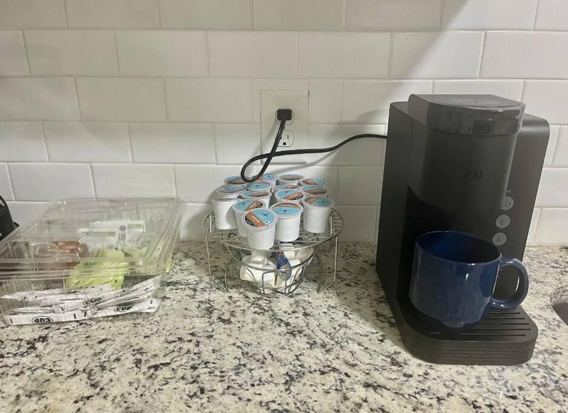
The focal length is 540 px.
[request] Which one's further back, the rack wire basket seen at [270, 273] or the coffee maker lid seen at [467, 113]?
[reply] The rack wire basket.
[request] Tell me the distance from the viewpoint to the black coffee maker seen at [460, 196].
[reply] 55.6 cm.
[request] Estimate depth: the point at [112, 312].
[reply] 68.3 cm.
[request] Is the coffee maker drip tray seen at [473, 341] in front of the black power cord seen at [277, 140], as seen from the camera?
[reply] Yes.
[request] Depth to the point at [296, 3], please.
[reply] 77.4 cm.
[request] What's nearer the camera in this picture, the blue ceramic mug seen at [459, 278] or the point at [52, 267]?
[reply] The blue ceramic mug seen at [459, 278].
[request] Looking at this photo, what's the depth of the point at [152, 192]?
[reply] 88.8 cm.
